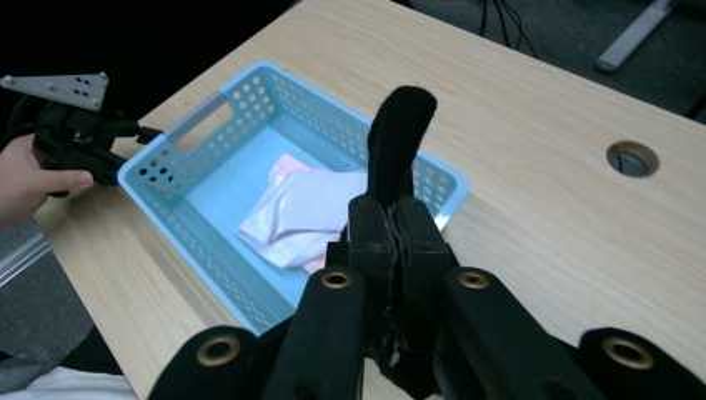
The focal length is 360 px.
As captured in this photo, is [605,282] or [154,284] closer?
[605,282]

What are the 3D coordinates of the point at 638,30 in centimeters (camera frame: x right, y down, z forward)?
(98.0, -57.8, 123.1)

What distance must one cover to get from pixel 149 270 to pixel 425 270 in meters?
0.41

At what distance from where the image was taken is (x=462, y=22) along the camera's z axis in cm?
144.1

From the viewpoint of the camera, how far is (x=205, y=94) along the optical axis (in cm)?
53.7

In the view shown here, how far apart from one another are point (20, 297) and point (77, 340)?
0.28 metres

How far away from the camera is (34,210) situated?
394 millimetres

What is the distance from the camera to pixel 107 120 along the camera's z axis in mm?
422

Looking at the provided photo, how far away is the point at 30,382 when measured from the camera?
0.46 metres

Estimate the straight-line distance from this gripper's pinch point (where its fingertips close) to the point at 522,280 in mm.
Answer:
285

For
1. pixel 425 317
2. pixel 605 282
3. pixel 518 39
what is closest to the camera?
pixel 425 317

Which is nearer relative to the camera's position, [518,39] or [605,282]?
[605,282]

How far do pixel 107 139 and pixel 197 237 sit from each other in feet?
0.53

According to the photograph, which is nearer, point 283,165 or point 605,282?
point 605,282

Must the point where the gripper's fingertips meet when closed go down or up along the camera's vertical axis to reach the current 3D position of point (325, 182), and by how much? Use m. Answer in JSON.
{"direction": "up", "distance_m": 0.025}

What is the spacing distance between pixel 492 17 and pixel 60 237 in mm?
1548

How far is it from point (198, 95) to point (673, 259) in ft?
1.98

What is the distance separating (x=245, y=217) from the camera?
416mm

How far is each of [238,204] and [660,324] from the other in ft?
1.40

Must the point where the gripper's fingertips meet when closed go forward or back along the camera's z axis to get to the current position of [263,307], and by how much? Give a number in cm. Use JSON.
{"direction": "forward", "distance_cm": 24.3}

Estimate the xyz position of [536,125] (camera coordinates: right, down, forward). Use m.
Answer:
(0.217, -0.087, 0.424)

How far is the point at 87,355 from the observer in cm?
45.7

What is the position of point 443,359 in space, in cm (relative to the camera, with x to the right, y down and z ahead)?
(1.9, 3.3, 7.4)

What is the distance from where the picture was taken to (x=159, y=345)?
36.0cm

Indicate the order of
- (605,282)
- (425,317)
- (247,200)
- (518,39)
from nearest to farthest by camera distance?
(425,317)
(605,282)
(247,200)
(518,39)

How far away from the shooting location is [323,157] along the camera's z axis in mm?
441

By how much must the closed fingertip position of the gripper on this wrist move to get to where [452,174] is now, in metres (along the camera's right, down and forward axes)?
(0.077, -0.028, 0.199)
